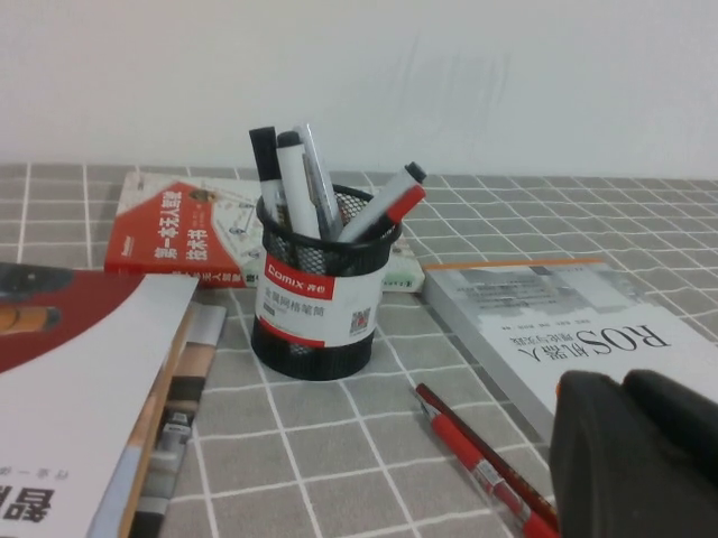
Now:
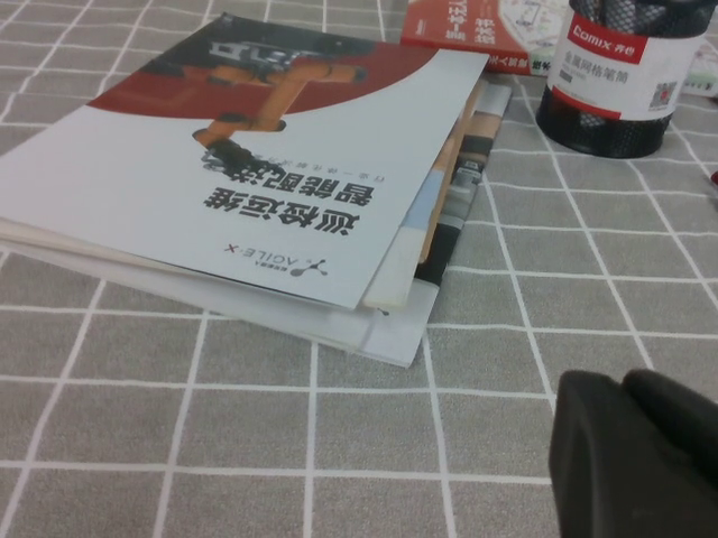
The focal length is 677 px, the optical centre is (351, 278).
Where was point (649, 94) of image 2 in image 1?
[346, 323]
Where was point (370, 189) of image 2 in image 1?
[50, 494]
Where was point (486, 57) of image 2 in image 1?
[195, 280]
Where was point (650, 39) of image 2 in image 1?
[337, 279]
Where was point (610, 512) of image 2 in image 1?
on the gripper
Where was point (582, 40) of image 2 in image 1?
[277, 279]
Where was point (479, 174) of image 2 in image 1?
[188, 428]
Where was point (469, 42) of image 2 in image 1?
[180, 260]
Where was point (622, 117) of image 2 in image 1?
[326, 344]
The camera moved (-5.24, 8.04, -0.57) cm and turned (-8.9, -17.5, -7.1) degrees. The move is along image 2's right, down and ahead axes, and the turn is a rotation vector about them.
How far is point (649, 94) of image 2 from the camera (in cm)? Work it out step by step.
Match in image 1: (346, 323)
Lens distortion: small
With the camera's turn undone = (346, 323) rotated by (8.9, 17.5, 7.1) degrees = (560, 229)
Shift in y = 229 − 94 = 135 px
Pixels from centre = 229 − 278 = -49 px
Depth = (focal length × move down − pixels from centre × move ahead) / shift = (677 × 8.04 − (-49) × (-0.57)) / 135 = (5443.08 − 27.93) / 135 = 5415.15 / 135 = 40.1 cm
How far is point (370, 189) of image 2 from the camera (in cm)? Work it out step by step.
Match in image 1: (50, 494)
Lens distortion: small
With the camera's turn undone = (50, 494) rotated by (8.9, 17.5, 7.1) degrees = (265, 347)
Shift in y = 347 − 189 = 158 px
Pixels from centre = 347 − 278 = 69 px
Depth = (focal length × move down − pixels from centre × move ahead) / shift = (677 × 8.04 − 69 × (-0.57)) / 158 = (5443.08 − (-39.33)) / 158 = 5482.41 / 158 = 34.7 cm
